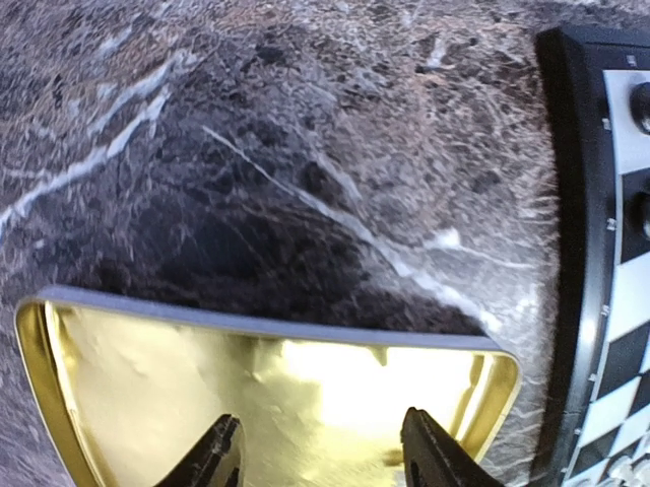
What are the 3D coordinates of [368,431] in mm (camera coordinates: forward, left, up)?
(119, -20, -72)

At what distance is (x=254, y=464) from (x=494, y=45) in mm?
176

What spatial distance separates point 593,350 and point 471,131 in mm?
93

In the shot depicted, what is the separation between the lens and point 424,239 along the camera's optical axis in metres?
0.100

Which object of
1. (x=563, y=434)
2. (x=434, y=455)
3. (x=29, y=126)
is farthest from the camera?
(x=563, y=434)

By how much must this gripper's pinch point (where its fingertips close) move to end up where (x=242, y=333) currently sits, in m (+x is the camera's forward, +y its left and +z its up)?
(0.007, 0.024, 0.028)

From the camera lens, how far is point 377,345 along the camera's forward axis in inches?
3.96

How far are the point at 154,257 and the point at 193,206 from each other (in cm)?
2.1

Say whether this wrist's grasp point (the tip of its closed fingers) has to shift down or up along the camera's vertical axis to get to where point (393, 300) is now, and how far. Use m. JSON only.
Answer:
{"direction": "up", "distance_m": 0.037}

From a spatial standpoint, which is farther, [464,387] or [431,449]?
[464,387]

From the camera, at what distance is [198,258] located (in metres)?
0.100

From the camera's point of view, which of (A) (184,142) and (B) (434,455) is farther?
(A) (184,142)

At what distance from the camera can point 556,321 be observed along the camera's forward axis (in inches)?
4.37

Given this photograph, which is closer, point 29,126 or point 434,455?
point 434,455

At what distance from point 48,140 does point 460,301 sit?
0.147 m

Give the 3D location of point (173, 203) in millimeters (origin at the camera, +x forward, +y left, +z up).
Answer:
(95, 42, 12)

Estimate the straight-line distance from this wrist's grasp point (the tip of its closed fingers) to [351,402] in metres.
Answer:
0.025

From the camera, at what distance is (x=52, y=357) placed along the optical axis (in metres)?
0.106

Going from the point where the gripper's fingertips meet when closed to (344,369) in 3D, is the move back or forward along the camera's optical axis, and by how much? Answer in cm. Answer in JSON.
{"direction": "forward", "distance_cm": 1.9}

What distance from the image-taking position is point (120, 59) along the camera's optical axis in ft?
0.271

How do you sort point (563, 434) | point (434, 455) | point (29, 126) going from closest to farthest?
point (434, 455)
point (29, 126)
point (563, 434)

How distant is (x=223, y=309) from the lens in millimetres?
105

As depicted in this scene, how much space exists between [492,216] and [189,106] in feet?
0.314

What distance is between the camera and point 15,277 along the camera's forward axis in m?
0.100

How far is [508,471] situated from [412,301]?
126 mm

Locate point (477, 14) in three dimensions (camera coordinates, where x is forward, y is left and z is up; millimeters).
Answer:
(82, -49, 69)

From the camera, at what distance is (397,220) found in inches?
3.88
